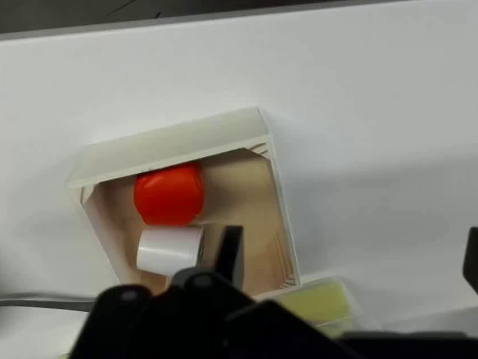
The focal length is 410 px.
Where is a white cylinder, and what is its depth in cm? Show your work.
Location: (168, 246)
Edge pixels: (137, 250), (200, 250)
Span in the image = 200 - 137 = 63 px
Physical span ~ 4.7 cm
Depth = focal length * physical span / span in the image = 410 * 4.7 / 63 = 30.6 cm
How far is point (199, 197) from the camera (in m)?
0.299
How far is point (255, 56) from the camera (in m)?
0.293
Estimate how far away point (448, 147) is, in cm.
35.4
